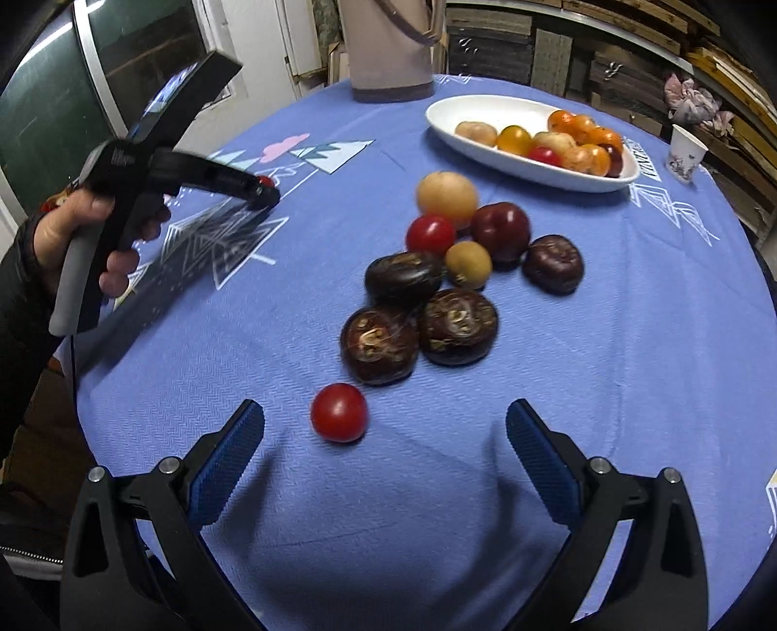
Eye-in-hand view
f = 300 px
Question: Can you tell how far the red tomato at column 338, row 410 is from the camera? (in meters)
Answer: 0.123

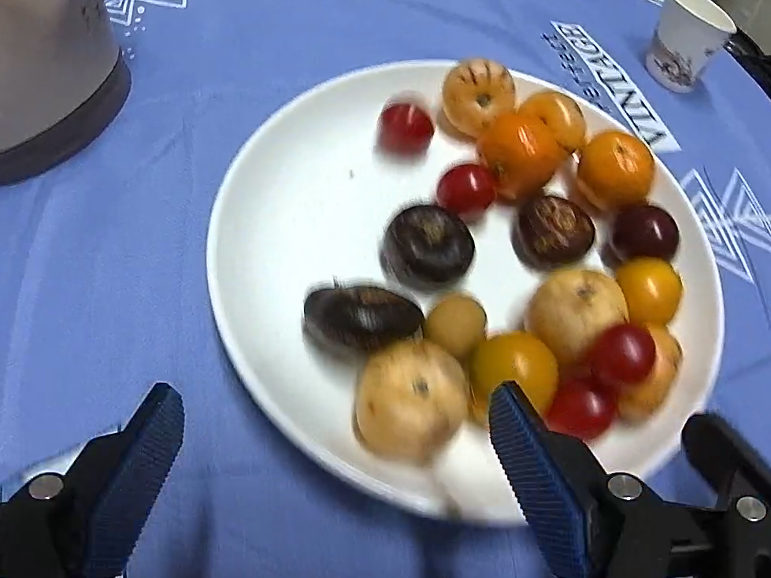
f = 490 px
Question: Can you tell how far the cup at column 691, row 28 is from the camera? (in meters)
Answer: 0.287

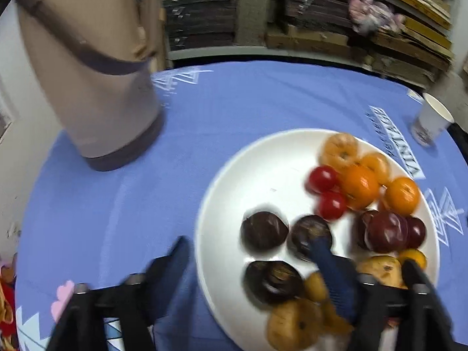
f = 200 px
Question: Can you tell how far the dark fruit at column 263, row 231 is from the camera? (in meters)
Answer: 0.163

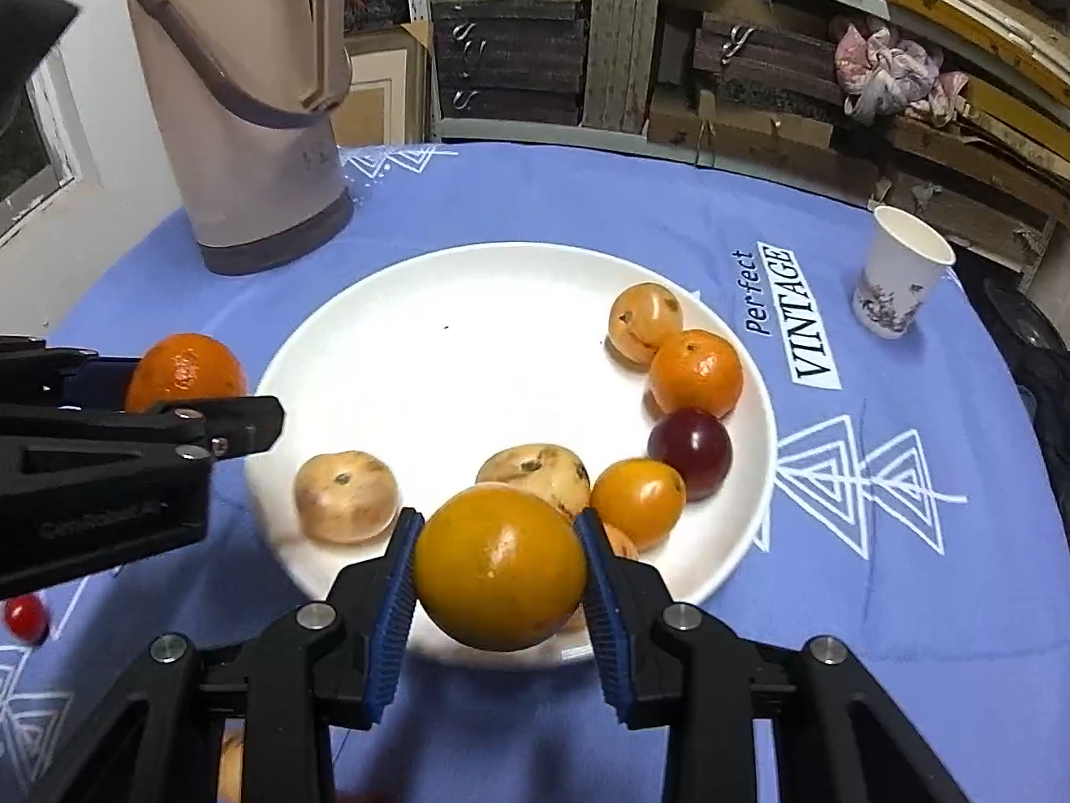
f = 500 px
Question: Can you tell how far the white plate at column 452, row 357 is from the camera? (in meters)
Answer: 0.293

